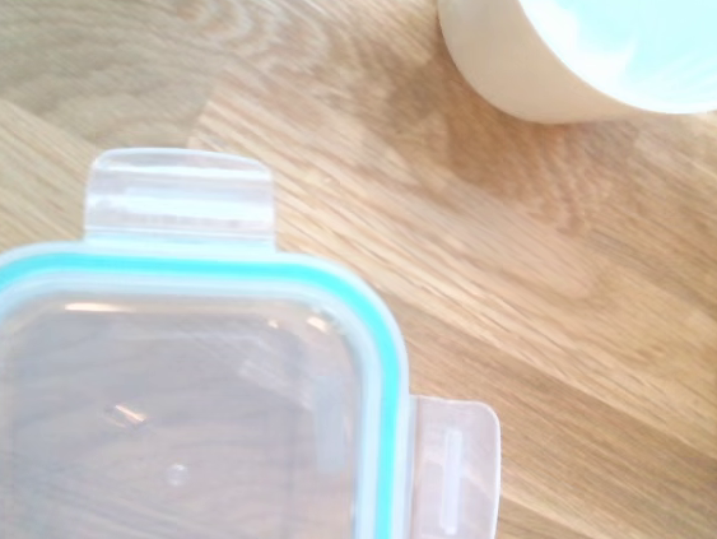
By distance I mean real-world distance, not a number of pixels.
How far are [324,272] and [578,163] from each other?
0.352 ft

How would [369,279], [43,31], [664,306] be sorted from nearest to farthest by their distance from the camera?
[43,31]
[369,279]
[664,306]

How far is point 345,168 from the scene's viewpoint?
0.904 feet

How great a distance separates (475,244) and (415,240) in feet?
0.077

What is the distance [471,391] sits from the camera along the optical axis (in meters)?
0.293

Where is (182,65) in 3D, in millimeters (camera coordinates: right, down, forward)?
(-60, -69, 260)

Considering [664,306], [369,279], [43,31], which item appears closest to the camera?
[43,31]

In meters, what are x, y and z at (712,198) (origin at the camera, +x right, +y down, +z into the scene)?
(0.142, -0.029, 0.310)

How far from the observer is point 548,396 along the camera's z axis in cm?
30.0

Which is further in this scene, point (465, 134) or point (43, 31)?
point (465, 134)

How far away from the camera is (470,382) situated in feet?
0.960

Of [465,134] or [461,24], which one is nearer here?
[461,24]

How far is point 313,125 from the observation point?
0.272m

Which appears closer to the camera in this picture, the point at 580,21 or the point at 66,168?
the point at 66,168

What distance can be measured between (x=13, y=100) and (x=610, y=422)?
0.249 m

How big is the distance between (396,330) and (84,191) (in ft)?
0.394

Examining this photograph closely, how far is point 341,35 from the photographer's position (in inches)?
10.69

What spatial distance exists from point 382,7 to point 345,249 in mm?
87

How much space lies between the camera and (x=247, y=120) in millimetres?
266

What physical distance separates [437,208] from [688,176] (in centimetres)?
10.5

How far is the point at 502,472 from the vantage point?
0.298 metres

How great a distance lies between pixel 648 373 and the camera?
0.310m

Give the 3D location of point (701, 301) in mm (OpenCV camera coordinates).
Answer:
(139, 13, 313)
